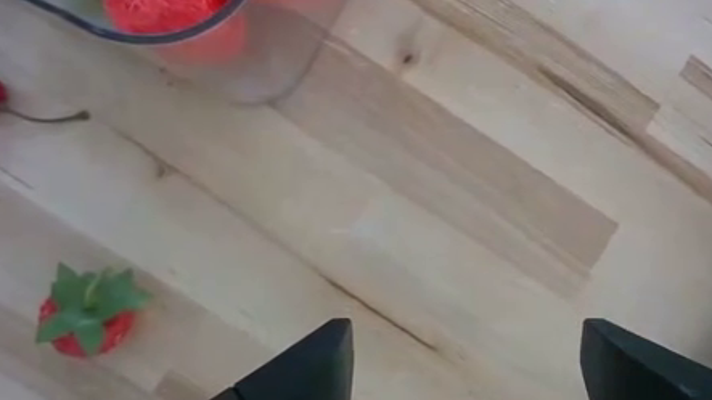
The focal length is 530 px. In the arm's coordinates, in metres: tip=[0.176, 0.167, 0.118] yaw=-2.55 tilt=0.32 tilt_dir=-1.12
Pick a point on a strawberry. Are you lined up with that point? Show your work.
Strawberry: pixel (92, 304)
Spot straight below the gripper: (442, 279)
Error right in the picture ≈ -0.137 m
Error up in the picture ≈ -0.005 m
Picture right, in the arm's axes = (cos(yaw), sin(yaw)) = (cos(-2.55), sin(-2.55)) = (-0.830, -0.558)
Picture up, in the arm's axes = (-sin(yaw), cos(yaw)) = (0.558, -0.830)
Move = error right × picture right + error up × picture up = -0.137 × (-0.830, -0.558) + (-0.005) × (0.558, -0.830) = (0.111, 0.081) m
New position = tip + move = (0.176, 0.167) + (0.111, 0.081) = (0.287, 0.248) m
Length of the move = √(0.111² + 0.081²) = 0.137 m
Lined up (within 0.02 m)? 0.137 ≥ 0.02, so no
